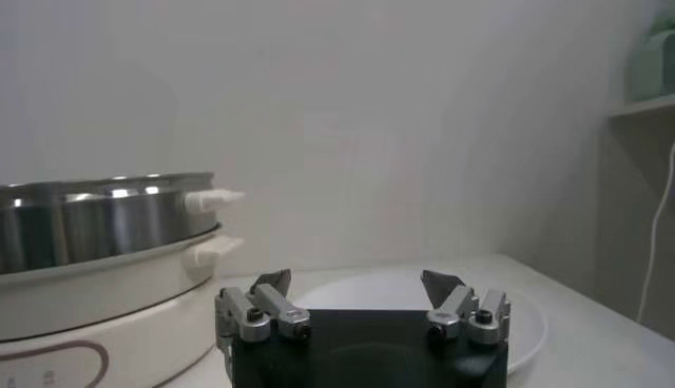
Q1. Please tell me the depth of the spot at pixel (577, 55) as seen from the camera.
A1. Maybe 71.2 centimetres.

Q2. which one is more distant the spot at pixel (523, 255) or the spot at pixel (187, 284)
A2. That's the spot at pixel (523, 255).

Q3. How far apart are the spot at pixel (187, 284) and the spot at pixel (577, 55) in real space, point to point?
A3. Somewhere around 83.7 centimetres.

